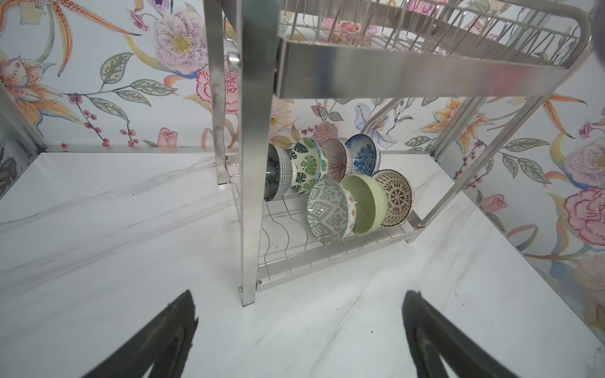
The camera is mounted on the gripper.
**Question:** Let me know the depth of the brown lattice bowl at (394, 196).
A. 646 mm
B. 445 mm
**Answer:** B

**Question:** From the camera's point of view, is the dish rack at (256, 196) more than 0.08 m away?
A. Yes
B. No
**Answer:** A

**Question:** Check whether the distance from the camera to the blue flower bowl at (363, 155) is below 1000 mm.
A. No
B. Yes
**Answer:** B

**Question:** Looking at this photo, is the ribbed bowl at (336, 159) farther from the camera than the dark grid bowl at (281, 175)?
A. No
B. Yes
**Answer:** B

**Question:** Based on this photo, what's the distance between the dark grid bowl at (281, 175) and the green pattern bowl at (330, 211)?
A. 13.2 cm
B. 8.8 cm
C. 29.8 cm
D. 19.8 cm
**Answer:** A

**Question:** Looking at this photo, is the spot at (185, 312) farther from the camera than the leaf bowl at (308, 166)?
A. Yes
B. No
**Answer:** B

